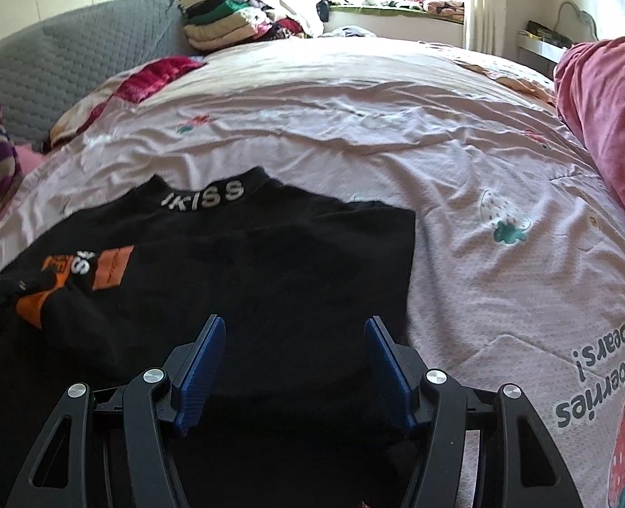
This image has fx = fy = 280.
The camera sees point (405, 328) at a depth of 5.9 in.
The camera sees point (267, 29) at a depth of 52.7 in.
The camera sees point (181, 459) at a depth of 4.1 in.
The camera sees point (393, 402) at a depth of 3.1 in.
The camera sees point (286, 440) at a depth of 4.5 in.
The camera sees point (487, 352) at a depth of 5.3 in.
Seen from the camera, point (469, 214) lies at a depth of 8.3 in.
